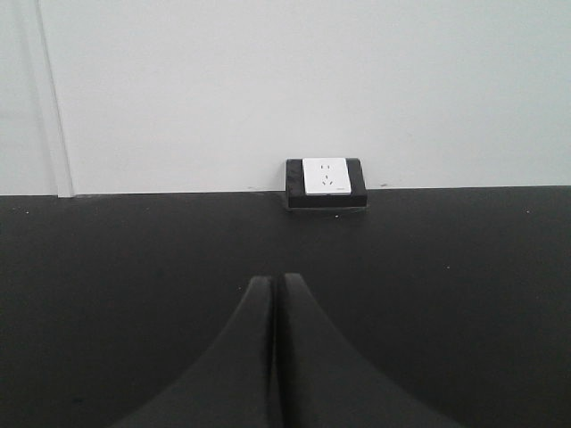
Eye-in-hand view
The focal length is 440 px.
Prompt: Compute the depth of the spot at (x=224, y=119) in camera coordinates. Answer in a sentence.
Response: Relative to the camera, the spot at (x=224, y=119) sits at a depth of 80 cm.

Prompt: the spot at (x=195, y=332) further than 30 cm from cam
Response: yes

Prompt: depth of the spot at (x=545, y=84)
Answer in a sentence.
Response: From the look of it, the spot at (x=545, y=84) is 83 cm from the camera.

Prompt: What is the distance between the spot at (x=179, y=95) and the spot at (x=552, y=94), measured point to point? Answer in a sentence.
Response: The spot at (x=179, y=95) and the spot at (x=552, y=94) sit about 70 cm from each other.

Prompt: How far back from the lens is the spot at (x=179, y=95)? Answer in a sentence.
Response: Along the camera's viewing axis, the spot at (x=179, y=95) is 78 cm out.

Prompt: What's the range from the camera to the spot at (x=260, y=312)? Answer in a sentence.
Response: The estimated depth of the spot at (x=260, y=312) from the camera is 10 cm.

